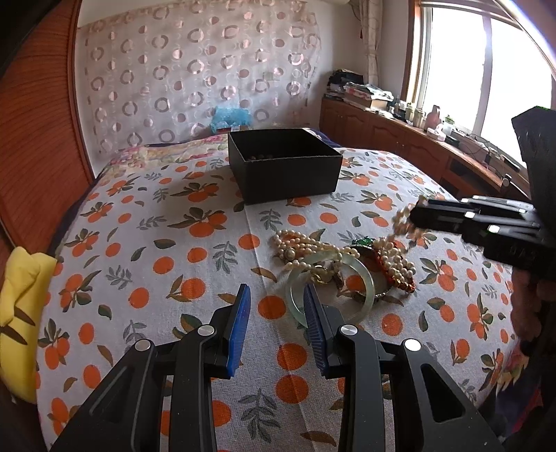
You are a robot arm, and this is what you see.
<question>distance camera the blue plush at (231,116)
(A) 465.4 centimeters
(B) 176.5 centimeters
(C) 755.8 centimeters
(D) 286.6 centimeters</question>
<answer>(B)</answer>
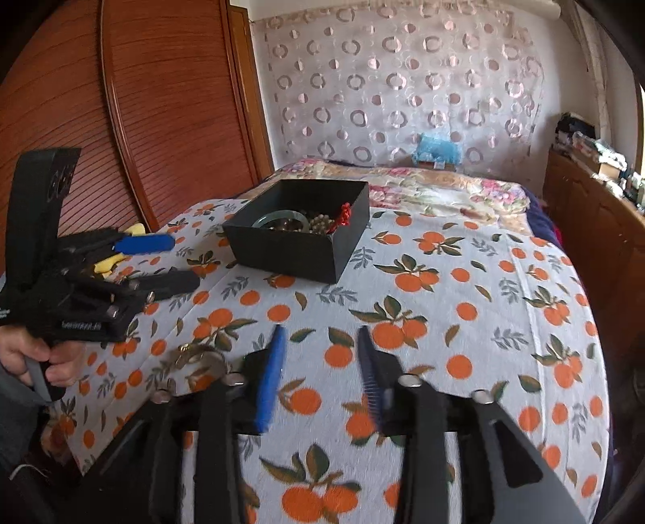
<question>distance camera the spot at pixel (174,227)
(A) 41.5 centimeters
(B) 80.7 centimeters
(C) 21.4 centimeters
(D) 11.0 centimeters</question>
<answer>(A)</answer>
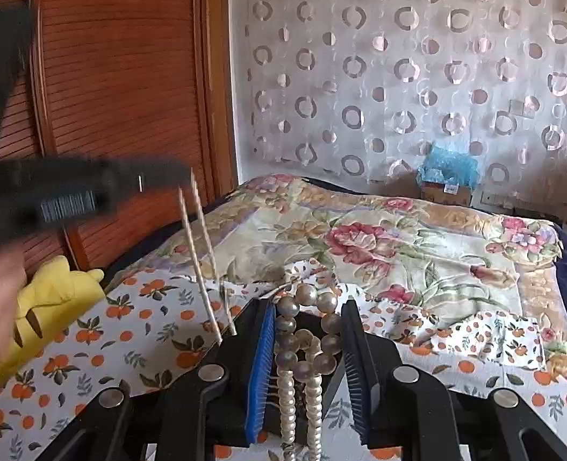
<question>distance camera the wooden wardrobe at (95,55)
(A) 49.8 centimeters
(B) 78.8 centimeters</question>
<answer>(B)</answer>
